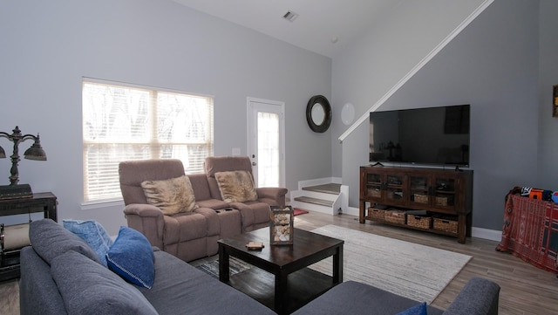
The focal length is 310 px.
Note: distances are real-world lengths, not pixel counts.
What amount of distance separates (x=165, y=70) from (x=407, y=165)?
12.1 feet

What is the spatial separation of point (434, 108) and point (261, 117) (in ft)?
9.19

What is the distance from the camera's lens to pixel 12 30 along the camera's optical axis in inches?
123

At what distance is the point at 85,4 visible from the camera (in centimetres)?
354

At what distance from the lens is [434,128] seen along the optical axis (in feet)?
13.5

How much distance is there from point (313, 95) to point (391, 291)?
15.3 feet

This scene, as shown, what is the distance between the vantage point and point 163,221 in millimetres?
3006

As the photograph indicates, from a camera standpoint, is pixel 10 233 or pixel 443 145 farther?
pixel 443 145

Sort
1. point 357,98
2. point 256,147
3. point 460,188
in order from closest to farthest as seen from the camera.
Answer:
point 460,188, point 256,147, point 357,98

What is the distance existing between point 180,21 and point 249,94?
1546mm

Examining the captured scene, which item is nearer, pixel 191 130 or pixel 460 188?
pixel 460 188

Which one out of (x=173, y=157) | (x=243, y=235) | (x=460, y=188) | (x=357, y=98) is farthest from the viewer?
(x=357, y=98)

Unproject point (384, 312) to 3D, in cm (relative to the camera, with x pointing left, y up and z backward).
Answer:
(-51, -76, -151)

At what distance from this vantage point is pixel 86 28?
3.56 m

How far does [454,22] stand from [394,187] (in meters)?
3.12

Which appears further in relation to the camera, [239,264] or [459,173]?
[459,173]

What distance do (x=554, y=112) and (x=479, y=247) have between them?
1.67 metres

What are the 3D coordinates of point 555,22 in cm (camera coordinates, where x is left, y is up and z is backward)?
(-291, 142, -326)

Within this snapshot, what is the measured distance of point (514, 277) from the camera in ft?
9.27

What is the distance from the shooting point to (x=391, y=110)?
4.64 meters

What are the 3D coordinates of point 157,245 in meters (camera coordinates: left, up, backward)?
(1.16, -0.84, -2.96)

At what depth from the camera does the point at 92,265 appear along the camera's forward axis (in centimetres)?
111

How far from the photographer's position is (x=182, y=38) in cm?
439
